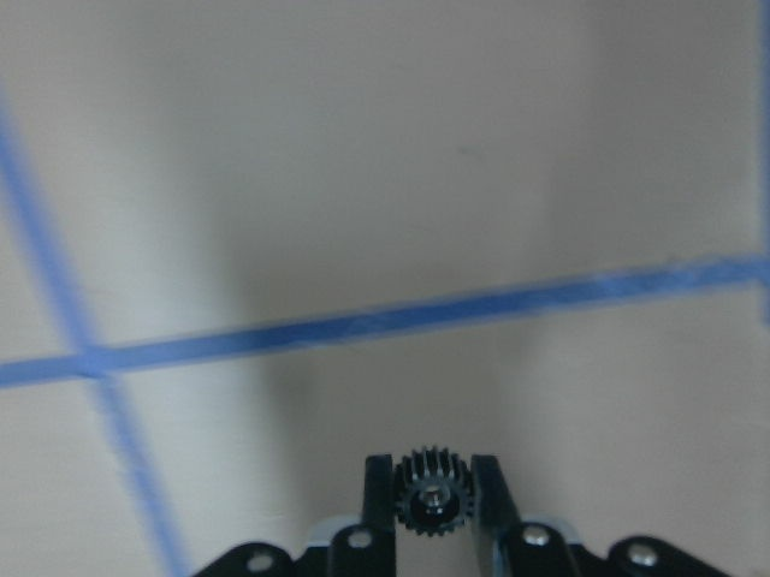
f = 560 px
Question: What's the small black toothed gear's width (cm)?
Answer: Around 1.9 centimetres

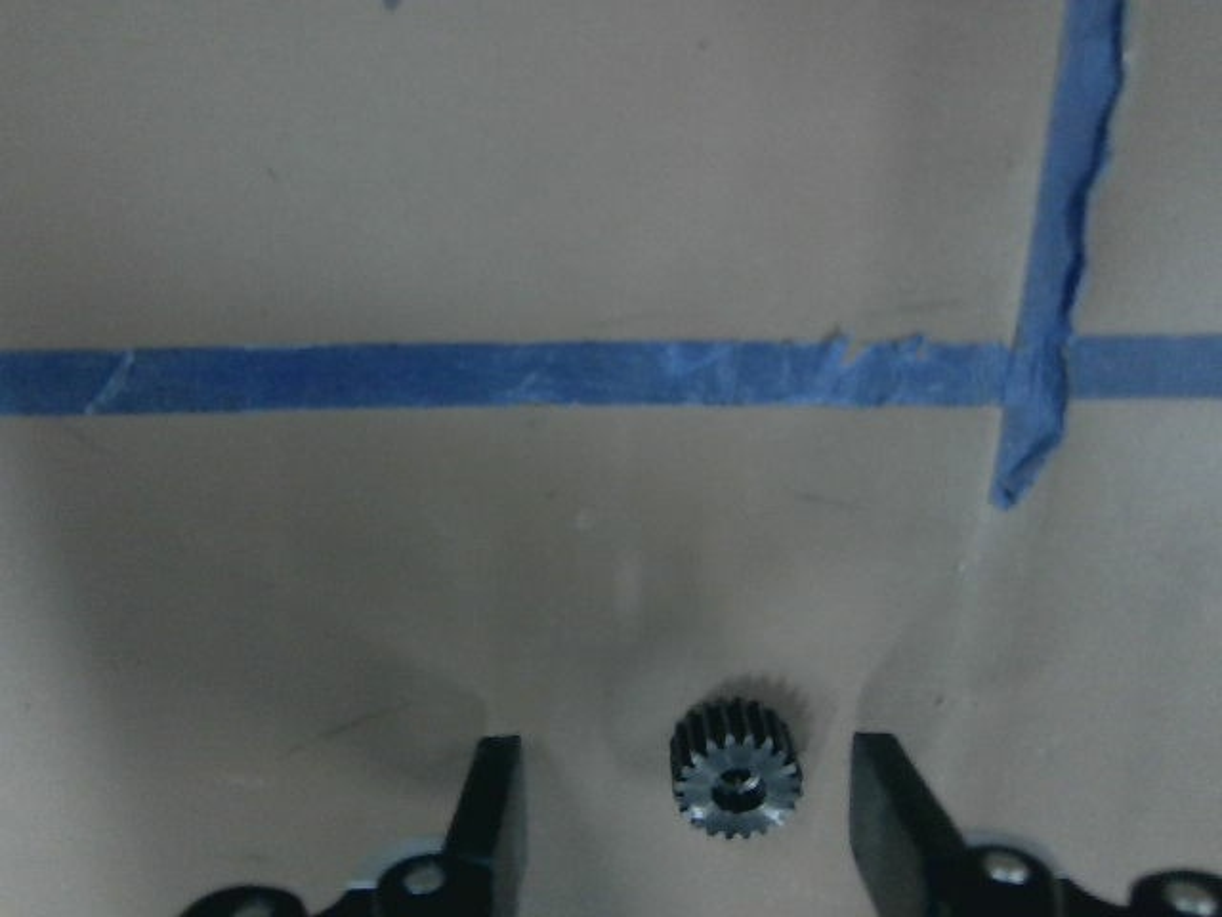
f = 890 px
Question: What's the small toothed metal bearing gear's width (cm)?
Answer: Around 2.1 centimetres

